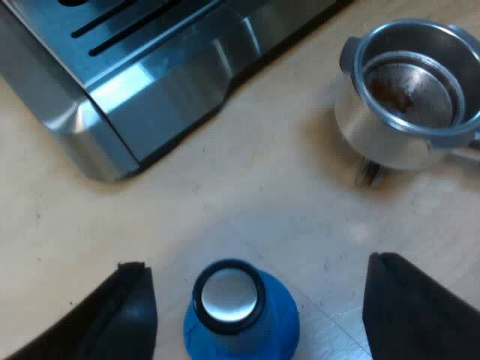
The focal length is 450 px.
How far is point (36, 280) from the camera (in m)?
0.22
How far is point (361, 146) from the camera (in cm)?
19.6
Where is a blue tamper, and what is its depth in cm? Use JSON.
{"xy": [242, 313], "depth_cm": 14.1}
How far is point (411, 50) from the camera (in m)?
0.21
